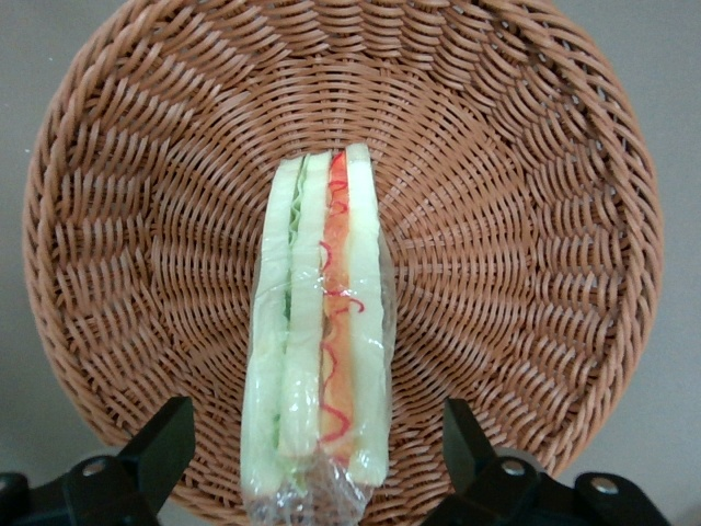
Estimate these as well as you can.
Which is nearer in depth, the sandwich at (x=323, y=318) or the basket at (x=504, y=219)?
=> the sandwich
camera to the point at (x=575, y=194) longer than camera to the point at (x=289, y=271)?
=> yes
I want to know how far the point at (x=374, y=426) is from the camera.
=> 13.7 centimeters
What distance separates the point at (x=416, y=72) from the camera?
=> 21.5 centimeters
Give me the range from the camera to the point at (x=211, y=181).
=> 22.9 centimeters
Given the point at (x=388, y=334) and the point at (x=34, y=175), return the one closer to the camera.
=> the point at (x=388, y=334)
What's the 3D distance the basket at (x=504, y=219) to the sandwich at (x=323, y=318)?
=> 12.3 centimeters
